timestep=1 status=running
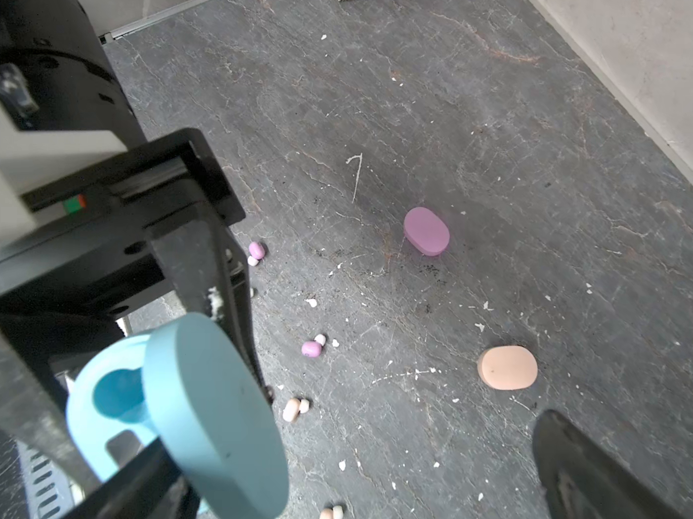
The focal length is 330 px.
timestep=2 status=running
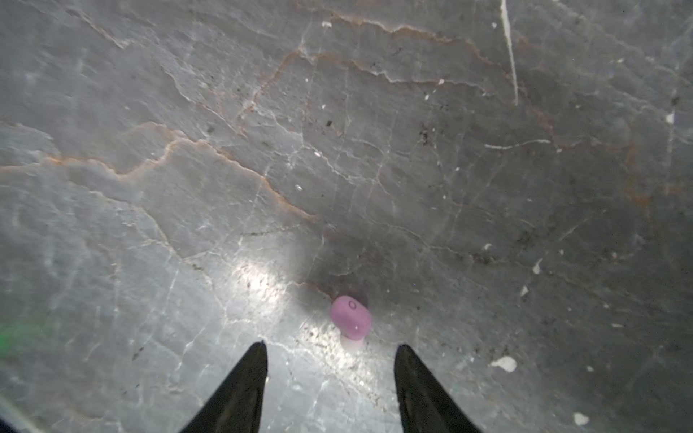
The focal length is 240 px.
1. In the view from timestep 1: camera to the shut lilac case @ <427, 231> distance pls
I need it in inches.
I'd estimate 15 inches.
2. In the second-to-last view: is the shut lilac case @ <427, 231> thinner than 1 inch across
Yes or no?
No.
